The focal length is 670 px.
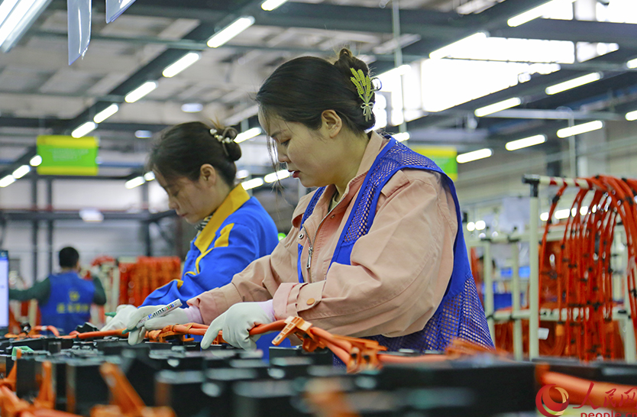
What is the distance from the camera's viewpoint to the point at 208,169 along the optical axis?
2673mm

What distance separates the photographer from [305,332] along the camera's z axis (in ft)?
3.36

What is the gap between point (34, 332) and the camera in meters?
2.18

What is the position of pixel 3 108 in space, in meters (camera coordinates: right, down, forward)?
(-7.55, -2.41, 16.05)

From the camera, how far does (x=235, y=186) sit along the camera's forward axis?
2.75 m

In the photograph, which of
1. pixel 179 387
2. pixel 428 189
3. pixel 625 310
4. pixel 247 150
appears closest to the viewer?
pixel 179 387

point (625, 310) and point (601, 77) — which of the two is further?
point (601, 77)

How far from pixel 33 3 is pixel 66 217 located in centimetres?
1986

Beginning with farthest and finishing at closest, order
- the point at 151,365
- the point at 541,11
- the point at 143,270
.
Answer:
the point at 143,270 > the point at 541,11 > the point at 151,365

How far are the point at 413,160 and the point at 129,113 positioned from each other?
1597 cm

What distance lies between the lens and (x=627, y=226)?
304cm

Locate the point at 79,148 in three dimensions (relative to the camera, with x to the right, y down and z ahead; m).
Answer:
(-4.28, -1.07, 11.97)

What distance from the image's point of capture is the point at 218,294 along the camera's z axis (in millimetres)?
1838

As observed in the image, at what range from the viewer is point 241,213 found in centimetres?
257

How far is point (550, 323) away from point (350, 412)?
5.10 metres

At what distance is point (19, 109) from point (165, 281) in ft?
29.8

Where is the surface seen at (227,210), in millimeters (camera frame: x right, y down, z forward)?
(-358, 7, 2631)

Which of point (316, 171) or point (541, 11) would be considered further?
point (541, 11)

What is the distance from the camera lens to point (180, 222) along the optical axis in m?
22.3

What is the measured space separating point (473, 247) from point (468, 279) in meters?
6.11

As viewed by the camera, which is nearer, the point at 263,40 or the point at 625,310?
the point at 625,310

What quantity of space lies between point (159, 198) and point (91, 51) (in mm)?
10993

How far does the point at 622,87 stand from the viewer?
11633 millimetres
